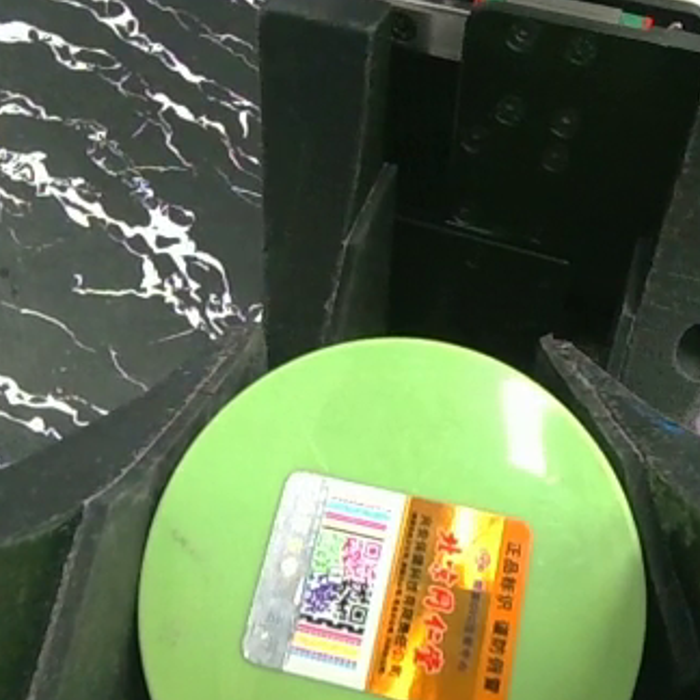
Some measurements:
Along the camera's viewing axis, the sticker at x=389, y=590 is 8.0 centimeters out.
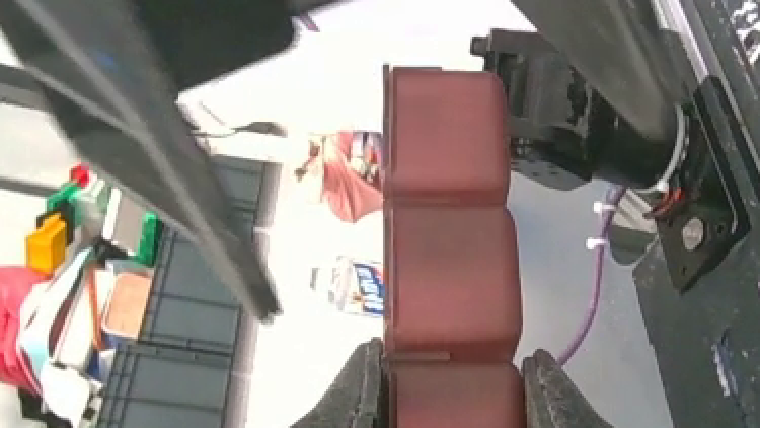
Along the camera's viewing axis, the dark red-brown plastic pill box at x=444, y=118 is 14.4 centimeters out.
